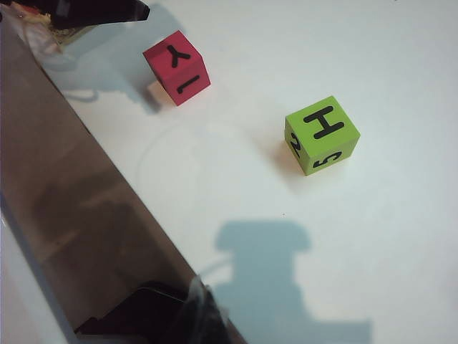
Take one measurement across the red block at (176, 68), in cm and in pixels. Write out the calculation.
Real span ≈ 5.4 cm
Opposite edges: (158, 80), (199, 54)
Apparent span = √((199 - 158)² + (80 - 54)²) = 49 px
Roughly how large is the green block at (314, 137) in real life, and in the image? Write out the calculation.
Real span ≈ 6.5 cm
Opposite edges: (291, 149), (350, 121)
Apparent span = √((350 - 291)² + (149 - 121)²) = 65 px
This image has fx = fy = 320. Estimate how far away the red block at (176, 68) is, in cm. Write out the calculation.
Distance = focal length · real span / apparent span = 320 · 5.4 / 49 = 35.3 cm
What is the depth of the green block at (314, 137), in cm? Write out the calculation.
Distance = focal length · real span / apparent span = 320 · 6.5 / 65 = 32.0 cm
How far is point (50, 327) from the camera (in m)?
0.325
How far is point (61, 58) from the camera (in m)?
0.454
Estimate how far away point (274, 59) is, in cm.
40.6
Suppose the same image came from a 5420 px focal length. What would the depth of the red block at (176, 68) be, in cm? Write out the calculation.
Distance = focal length · real span / apparent span = 5420 · 5.4 / 49 = 597.3 cm
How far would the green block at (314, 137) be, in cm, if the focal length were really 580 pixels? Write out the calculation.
Distance = focal length · real span / apparent span = 580 · 6.5 / 65 = 58.0 cm
